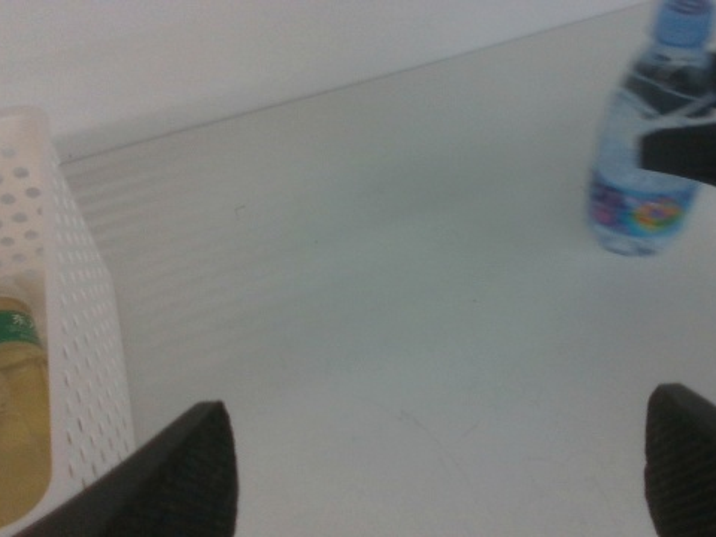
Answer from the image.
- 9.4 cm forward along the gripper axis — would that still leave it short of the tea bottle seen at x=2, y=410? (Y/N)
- Y.
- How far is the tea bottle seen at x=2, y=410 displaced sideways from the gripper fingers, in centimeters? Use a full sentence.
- The TCP must translate sideways to align with the tea bottle seen at x=2, y=410, by 22.1 cm to the left.
